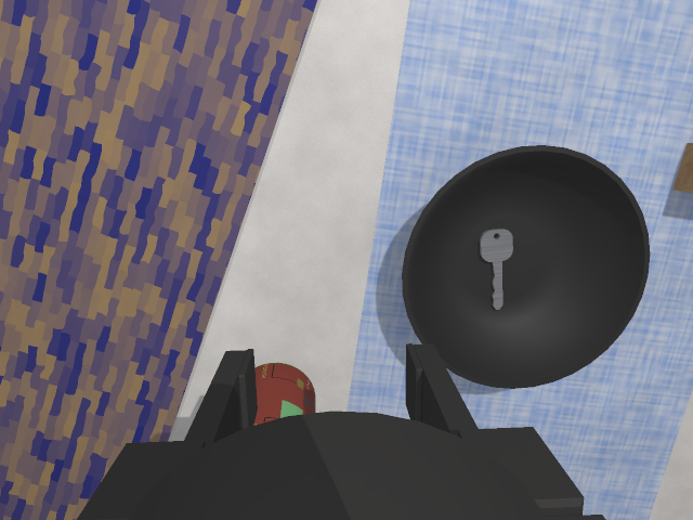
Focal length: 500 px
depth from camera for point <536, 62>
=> approximately 296 millimeters
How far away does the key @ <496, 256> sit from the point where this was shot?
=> approximately 318 millimeters
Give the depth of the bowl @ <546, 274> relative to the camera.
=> approximately 326 millimeters
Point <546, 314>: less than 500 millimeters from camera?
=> yes
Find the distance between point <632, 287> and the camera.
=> approximately 298 millimeters
